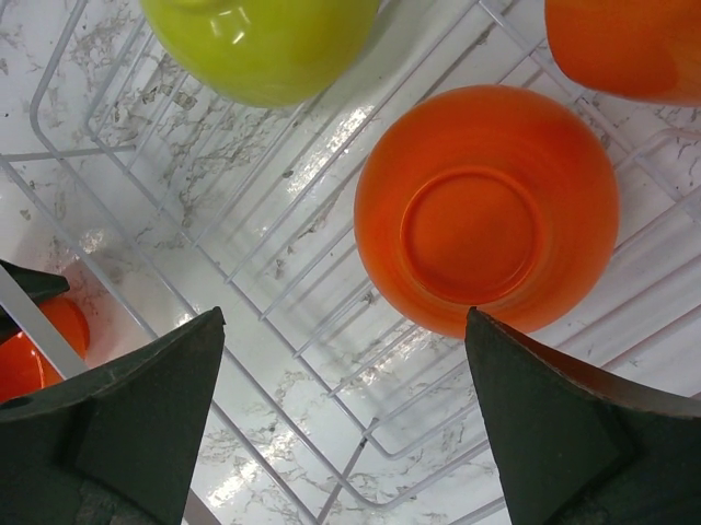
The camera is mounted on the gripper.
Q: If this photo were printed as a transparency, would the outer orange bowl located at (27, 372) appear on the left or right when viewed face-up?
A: Left.
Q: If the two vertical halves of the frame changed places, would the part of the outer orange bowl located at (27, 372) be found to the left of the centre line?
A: No.
